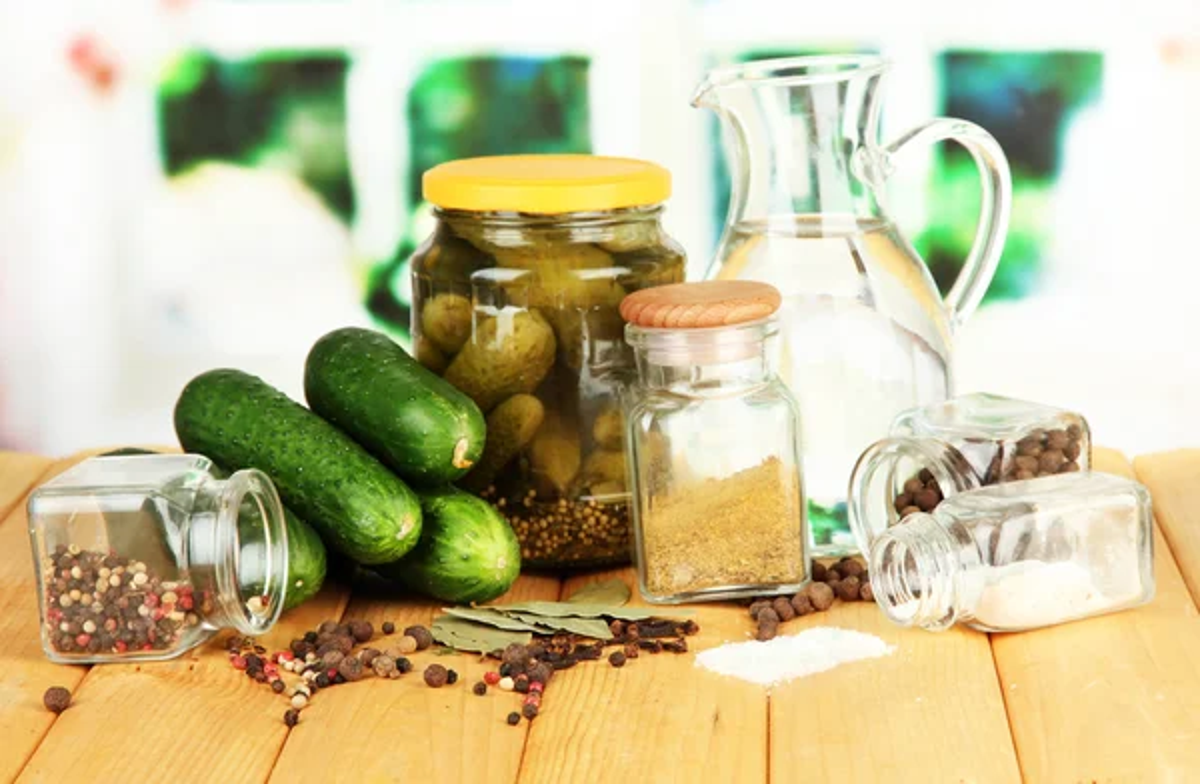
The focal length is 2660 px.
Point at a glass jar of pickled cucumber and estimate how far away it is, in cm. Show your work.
Location: (545, 333)
Edge pixels: (533, 157), (557, 565)
Span in the image = √((557 - 533)² + (565 - 157)²) = 409 px
Real span ≈ 14.1 cm
Depth = focal length × real span / span in the image = 2660 × 14.1 / 409 = 91.7 cm
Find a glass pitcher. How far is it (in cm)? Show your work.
Location: (841, 257)
Edge pixels: (809, 61), (853, 549)
Span in the image = √((853 - 809)² + (549 - 61)²) = 490 px
Real span ≈ 17.0 cm
Depth = focal length × real span / span in the image = 2660 × 17.0 / 490 = 92.3 cm
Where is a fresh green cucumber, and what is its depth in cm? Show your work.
Location: (301, 463)
Edge pixels: (189, 385), (415, 543)
Span in the image = √((415 - 189)² + (543 - 385)²) = 276 px
Real span ≈ 9.3 cm
Depth = focal length × real span / span in the image = 2660 × 9.3 / 276 = 89.6 cm
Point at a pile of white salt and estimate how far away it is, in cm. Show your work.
Location: (793, 655)
Edge pixels: (697, 665), (893, 647)
Span in the image = √((893 - 697)² + (665 - 647)²) = 197 px
Real span ≈ 6.3 cm
Depth = focal length × real span / span in the image = 2660 × 6.3 / 197 = 85.1 cm
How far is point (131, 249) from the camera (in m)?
1.201
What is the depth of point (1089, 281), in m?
1.187
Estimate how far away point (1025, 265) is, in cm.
118.4
